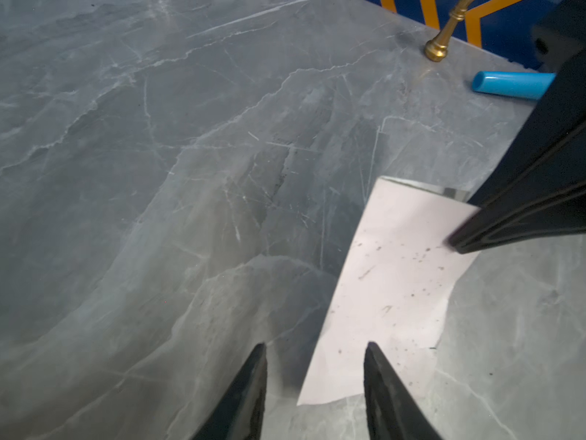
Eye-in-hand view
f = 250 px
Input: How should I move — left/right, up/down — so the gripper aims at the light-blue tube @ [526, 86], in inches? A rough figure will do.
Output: Right 10 inches, then up 3 inches.
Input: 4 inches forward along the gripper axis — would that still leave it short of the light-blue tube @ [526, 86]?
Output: Yes.
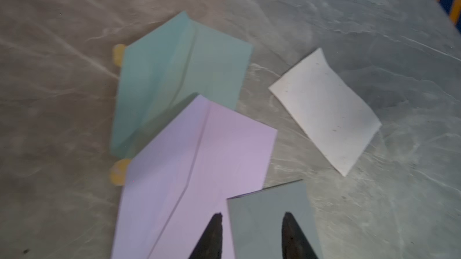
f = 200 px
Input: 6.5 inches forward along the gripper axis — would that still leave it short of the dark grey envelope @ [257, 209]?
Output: No.
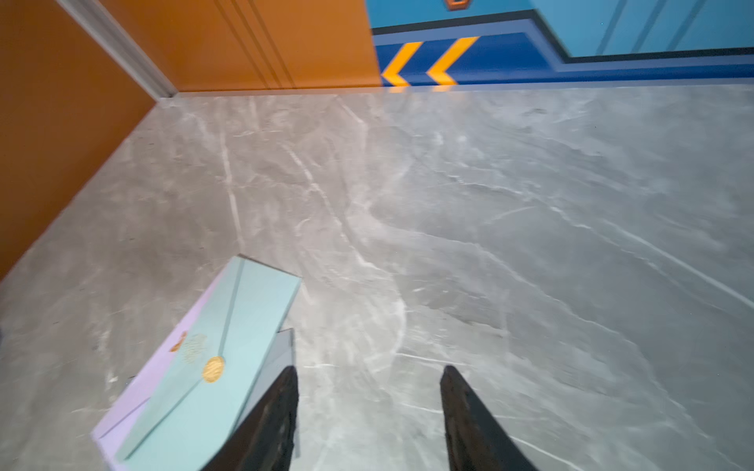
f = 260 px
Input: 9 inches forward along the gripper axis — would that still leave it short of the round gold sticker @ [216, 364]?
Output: No.
